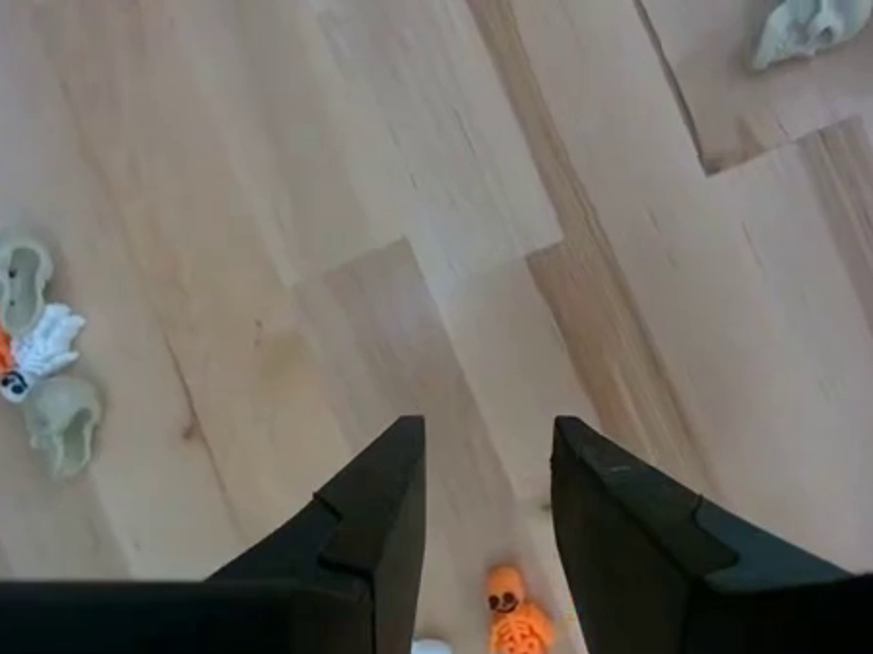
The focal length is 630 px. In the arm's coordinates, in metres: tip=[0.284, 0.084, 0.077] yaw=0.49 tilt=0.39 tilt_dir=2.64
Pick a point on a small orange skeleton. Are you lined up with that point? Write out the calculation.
Small orange skeleton: at (515, 618)
Going straight down, the gripper lands at: (537, 397)
Offset right in the picture ≈ -0.006 m
Offset up in the picture ≈ -0.064 m
Picture right, in the arm's axes = (cos(yaw), sin(yaw)) = (cos(0.49), sin(0.49)) = (0.882, 0.471)
Picture up, in the arm's axes = (-sin(yaw), cos(yaw)) = (-0.471, 0.882)
Move = offset right × picture right + offset up × picture up = -0.006 × (0.882, 0.471) + (-0.064) × (-0.471, 0.882) = (0.025, -0.059) m
New position = tip + move = (0.284, 0.084) + (0.025, -0.059) = (0.309, 0.025) m
Length of the move = √(0.025² + (-0.059)²) = 0.064 m
Lined up (within 0.02 m)? 0.064 ≥ 0.02, so no
